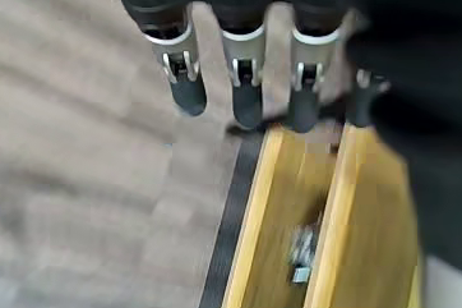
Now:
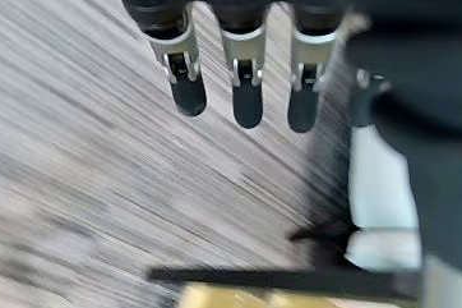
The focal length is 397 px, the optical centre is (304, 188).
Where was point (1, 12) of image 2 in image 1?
out of view
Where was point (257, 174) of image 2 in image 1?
hidden
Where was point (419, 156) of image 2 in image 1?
on the gripper
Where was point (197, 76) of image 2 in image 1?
on the gripper
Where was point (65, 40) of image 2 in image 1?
out of view
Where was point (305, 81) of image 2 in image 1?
on the gripper
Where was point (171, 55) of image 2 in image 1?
on the gripper
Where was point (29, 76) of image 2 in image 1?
out of view
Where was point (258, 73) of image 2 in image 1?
on the gripper
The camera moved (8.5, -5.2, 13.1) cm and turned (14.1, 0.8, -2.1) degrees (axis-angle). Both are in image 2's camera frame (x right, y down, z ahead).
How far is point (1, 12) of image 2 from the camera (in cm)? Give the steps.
Same point in image 1: out of view, so can't triangulate
Estimated depth ≈ 51.5 cm
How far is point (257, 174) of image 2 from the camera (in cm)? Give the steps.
Same point in image 1: hidden, so can't triangulate
Estimated depth ≈ 75.2 cm
